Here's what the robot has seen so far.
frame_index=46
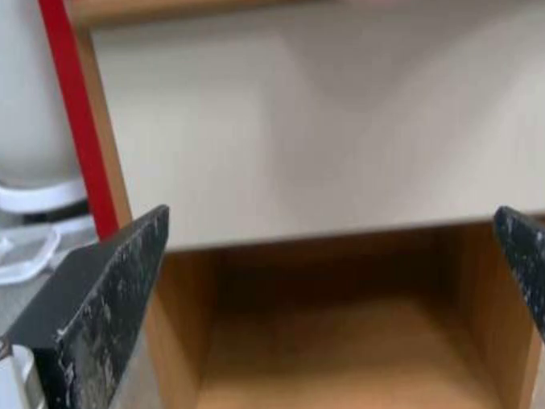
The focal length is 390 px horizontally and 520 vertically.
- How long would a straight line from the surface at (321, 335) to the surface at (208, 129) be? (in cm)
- Approx. 32.5 cm
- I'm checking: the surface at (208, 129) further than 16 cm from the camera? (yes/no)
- Yes
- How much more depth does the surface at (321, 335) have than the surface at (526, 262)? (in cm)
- Approx. 45.1 cm
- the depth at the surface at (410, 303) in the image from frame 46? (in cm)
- Approx. 57.6 cm
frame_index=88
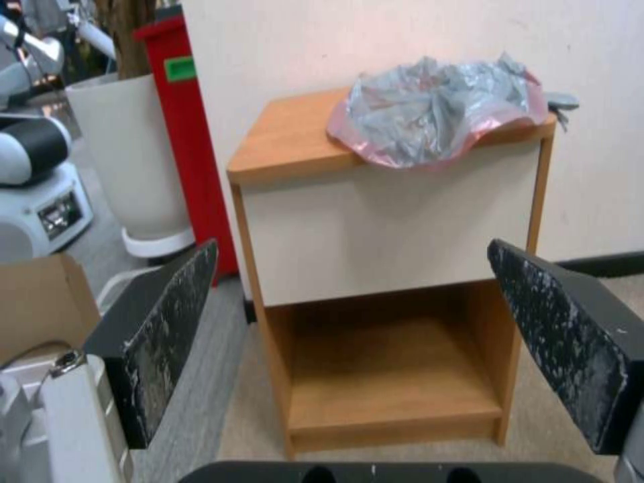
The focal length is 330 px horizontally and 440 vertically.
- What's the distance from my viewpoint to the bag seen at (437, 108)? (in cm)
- Approx. 38.9 cm
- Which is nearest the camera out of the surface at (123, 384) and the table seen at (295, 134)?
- The surface at (123, 384)
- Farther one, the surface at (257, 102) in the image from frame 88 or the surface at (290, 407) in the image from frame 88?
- The surface at (257, 102) in the image from frame 88
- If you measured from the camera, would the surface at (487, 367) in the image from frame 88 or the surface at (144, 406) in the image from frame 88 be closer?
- The surface at (144, 406) in the image from frame 88
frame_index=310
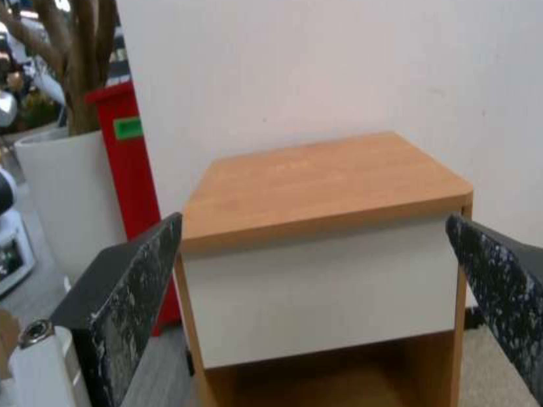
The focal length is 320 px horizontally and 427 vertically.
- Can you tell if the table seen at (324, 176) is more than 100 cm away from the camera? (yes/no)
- No
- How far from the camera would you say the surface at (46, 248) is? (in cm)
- Approx. 173.7 cm
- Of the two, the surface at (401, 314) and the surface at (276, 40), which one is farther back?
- The surface at (276, 40)
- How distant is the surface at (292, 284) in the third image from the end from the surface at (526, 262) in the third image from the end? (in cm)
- Approx. 54.7 cm
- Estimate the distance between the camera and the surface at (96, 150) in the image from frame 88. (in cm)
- Approx. 99.2 cm
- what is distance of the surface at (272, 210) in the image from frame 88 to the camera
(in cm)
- Approx. 41.7 cm
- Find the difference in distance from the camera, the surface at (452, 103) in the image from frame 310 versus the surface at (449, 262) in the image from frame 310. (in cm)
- Approx. 27.3 cm
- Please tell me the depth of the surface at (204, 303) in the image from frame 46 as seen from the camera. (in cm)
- Approx. 55.7 cm
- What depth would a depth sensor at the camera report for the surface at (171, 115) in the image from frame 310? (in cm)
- Approx. 71.3 cm
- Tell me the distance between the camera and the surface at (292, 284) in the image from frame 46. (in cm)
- Approx. 63.9 cm
